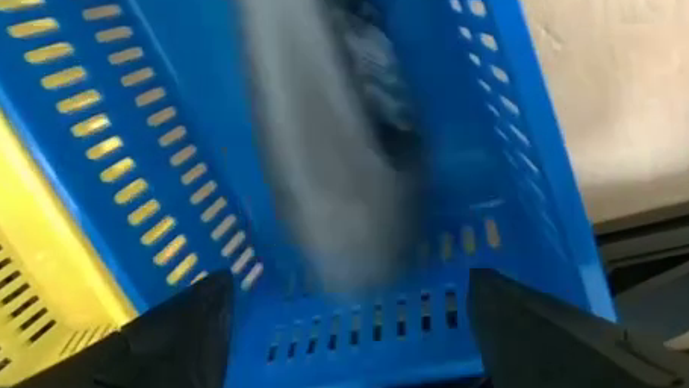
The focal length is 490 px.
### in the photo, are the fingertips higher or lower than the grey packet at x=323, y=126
Lower

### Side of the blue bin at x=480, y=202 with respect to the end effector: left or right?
Right

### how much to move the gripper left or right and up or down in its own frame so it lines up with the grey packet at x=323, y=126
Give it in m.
Left by 0.005 meters; up by 0.028 meters

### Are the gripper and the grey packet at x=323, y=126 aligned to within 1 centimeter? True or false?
False

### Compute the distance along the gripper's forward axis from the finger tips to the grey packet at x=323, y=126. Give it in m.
0.038 meters

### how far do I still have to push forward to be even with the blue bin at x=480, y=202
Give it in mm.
47 millimeters

